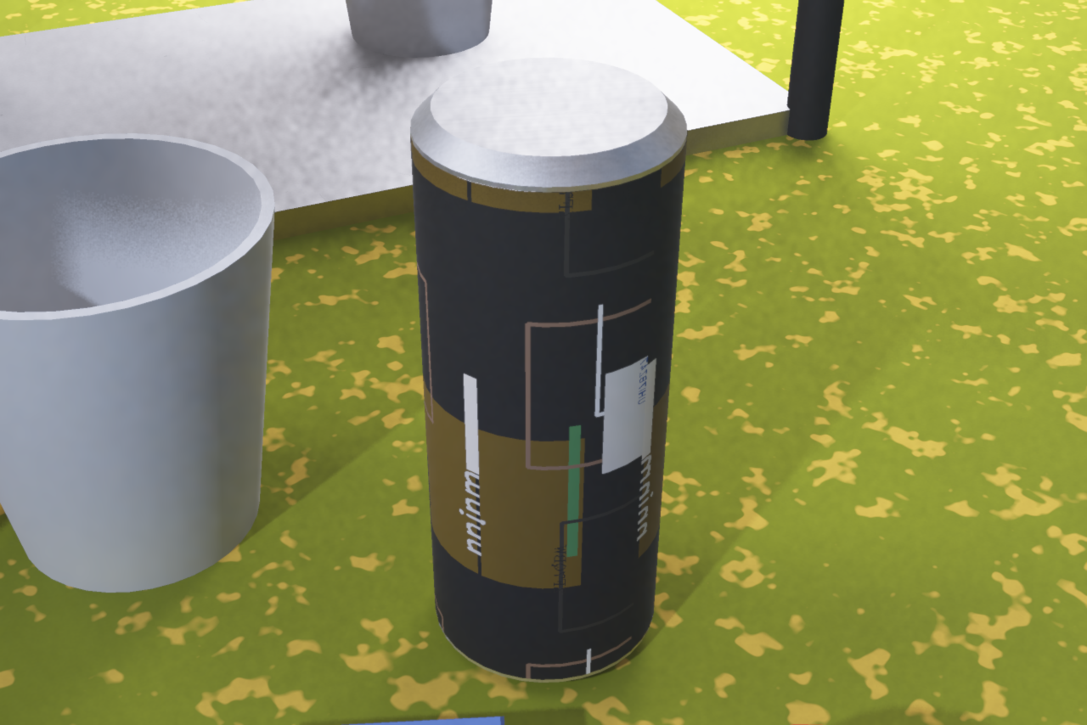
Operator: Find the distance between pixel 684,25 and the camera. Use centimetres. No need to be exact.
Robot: ~63 centimetres.
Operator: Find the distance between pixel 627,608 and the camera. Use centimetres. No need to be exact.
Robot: ~31 centimetres.
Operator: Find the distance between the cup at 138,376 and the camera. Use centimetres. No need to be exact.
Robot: ~30 centimetres.
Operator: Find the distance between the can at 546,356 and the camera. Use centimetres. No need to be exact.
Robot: ~27 centimetres.
